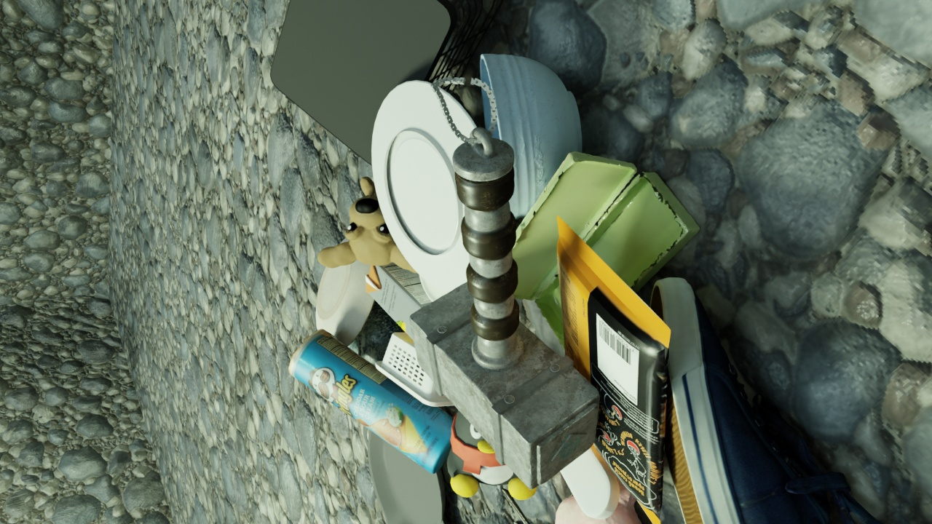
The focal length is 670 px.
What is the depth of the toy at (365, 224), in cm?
80.6
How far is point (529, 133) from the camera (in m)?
0.558
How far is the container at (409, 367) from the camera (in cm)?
80.6
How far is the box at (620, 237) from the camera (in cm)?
59.4
